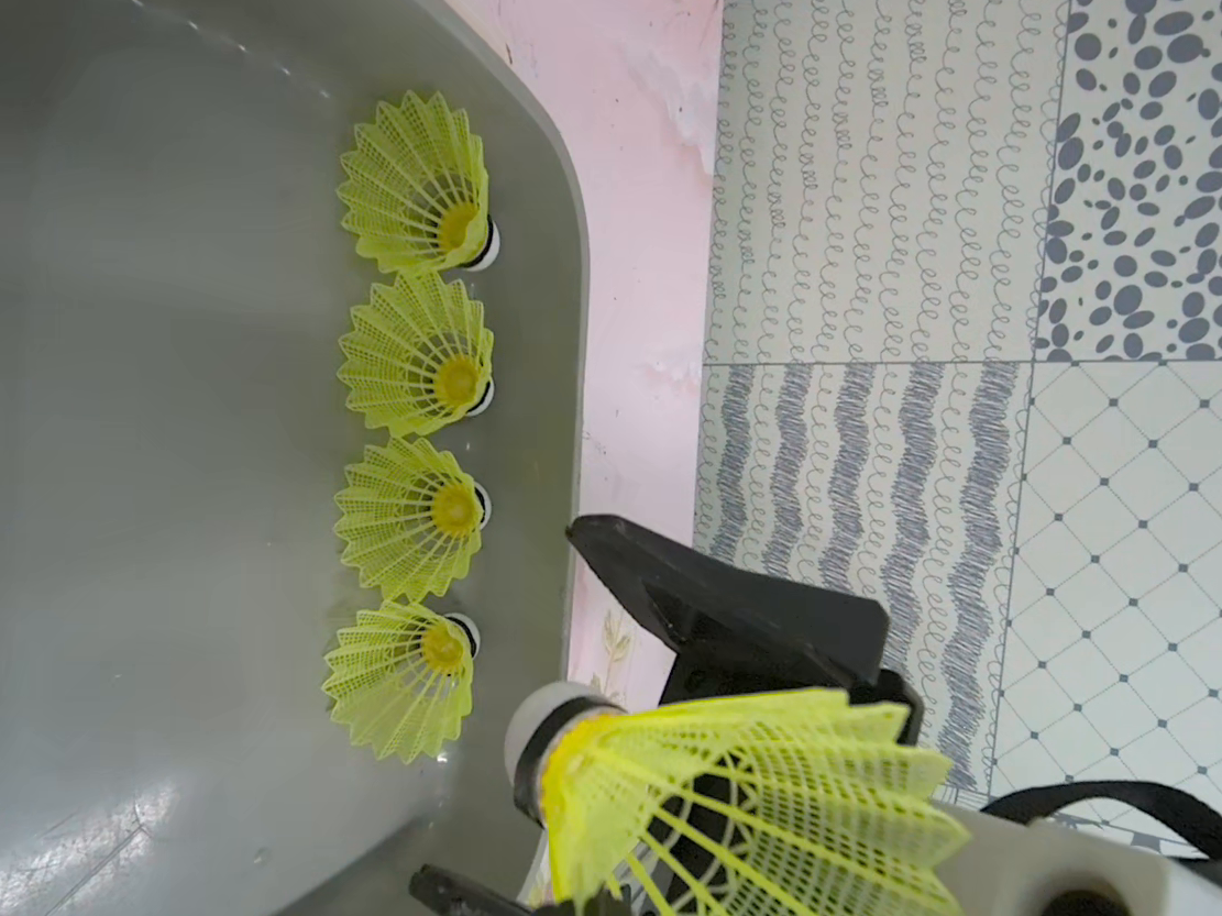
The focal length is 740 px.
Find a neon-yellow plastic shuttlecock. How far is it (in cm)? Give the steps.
Position in the image: (413, 191)
Edges: (337, 190), (486, 175)
Span in pixels = sqrt((486 - 337)**2 + (190 - 175)**2) = 150 px
Actual span ~ 6.0 cm
Distance = focal length * actual span / span in pixels = 740 * 6.0 / 150 = 29.6 cm
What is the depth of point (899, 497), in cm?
67.0
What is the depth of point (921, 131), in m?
0.636
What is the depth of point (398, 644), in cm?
34.3
